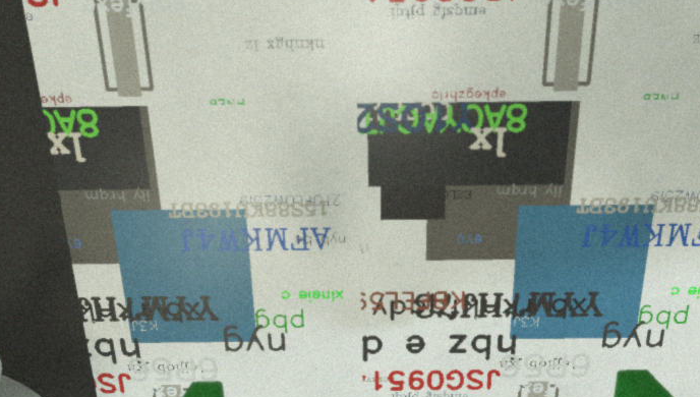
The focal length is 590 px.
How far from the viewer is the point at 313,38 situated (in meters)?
0.165

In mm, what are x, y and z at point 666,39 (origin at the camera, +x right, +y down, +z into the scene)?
(89, -45, 161)

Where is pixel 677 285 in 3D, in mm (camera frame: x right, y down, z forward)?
(105, 28, 184)

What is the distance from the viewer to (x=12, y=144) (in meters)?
0.178

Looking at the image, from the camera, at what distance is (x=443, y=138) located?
17.2cm

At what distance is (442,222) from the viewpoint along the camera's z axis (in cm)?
18.0

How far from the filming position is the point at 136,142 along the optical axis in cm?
17.6

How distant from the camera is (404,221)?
0.592ft

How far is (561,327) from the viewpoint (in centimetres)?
19.0

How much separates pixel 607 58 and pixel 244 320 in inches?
5.38

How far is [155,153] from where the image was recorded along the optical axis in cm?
17.7

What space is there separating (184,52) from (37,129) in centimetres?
5.1

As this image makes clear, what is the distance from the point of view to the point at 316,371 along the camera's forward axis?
0.649ft

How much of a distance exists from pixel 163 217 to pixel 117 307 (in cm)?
3.6

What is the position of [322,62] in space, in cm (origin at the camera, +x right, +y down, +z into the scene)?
(-0.8, -3.8, 16.7)
